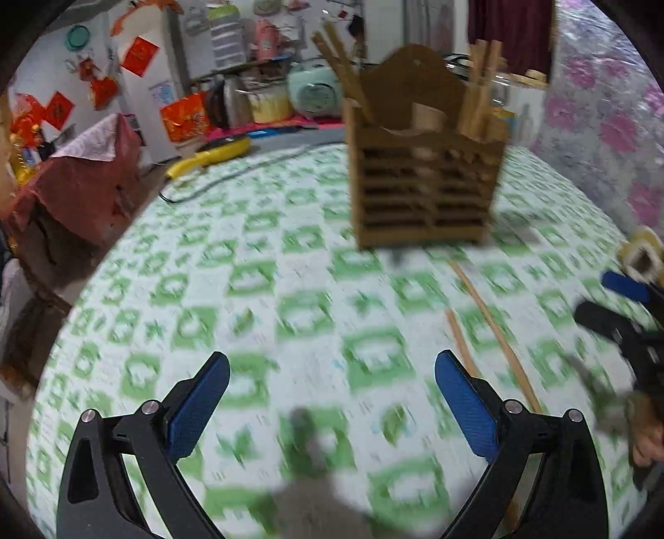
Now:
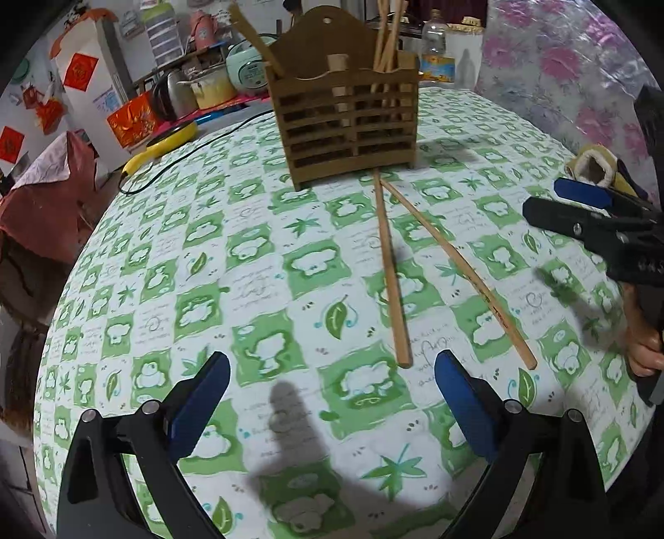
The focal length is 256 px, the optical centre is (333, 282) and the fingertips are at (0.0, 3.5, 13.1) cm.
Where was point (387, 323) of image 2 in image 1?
[442, 434]
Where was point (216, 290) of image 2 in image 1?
[263, 364]
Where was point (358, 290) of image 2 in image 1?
[420, 395]
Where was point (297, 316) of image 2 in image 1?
[354, 418]
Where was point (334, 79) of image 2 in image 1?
[424, 139]
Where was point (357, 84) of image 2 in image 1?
[444, 148]
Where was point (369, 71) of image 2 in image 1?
[462, 137]
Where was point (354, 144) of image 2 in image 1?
[429, 216]
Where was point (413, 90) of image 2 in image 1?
[498, 163]
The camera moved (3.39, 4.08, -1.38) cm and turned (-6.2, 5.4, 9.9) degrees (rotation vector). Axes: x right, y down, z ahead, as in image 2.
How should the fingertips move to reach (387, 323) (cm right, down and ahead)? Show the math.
Match in image 1: (442, 434)
Lens distortion: too large to triangulate
Depth by eye ≈ 15.2 cm
Right of the camera = (x - centre x) · depth / focal length = (387 - 333) · 15.2 / 256 = 3.2 cm
Down from the camera = (y - centre y) · depth / focal length = (323 - 282) · 15.2 / 256 = 2.4 cm
Offset = (right, down, depth) - fingertips = (3.2, 2.4, 15.2) - (0.0, 3.5, 13.1) = (3.2, -1.1, 2.1) cm
Between the fingers? no
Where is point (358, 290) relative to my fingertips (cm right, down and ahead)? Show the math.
Match in image 1: (420, 395)
Lens distortion: too large to triangulate
Depth by eye ≈ 16.9 cm
Right of the camera = (x - centre x) · depth / focal length = (358 - 333) · 16.9 / 256 = 1.7 cm
Down from the camera = (y - centre y) · depth / focal length = (290 - 282) · 16.9 / 256 = 0.5 cm
Offset = (right, down, depth) - fingertips = (1.7, 0.5, 16.9) - (0.0, 3.5, 13.1) = (1.7, -3.0, 3.8) cm
Between the fingers? no
